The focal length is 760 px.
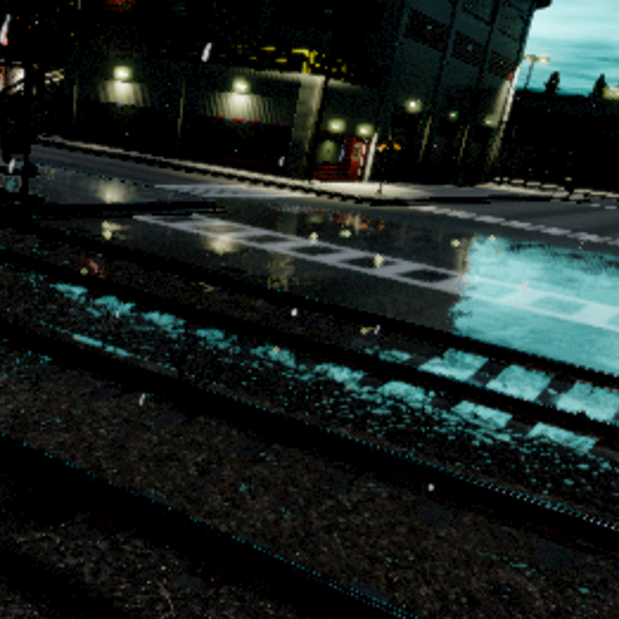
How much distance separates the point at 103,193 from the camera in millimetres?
21719

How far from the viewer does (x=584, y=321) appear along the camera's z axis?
50.4 feet

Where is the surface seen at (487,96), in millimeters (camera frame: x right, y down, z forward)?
(12587, -15389, 62348)

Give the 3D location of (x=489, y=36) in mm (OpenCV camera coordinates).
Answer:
(11863, -18457, 58772)

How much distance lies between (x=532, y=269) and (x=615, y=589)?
679 inches

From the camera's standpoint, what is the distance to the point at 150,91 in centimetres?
4346

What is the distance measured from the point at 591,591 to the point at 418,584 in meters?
1.15

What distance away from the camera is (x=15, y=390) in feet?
21.7

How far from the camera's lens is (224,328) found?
373 inches

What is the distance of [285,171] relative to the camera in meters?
40.0

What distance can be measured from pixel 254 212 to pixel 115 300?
50.1 feet

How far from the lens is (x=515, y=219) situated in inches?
1520

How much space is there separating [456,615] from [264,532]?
129 cm

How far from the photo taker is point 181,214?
2173 cm

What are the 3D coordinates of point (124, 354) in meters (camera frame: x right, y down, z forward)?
(-2.16, 0.53, 8.57)

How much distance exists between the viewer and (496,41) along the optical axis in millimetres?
60757

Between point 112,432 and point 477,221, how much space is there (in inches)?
1167

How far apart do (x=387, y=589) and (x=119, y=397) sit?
3.37 metres
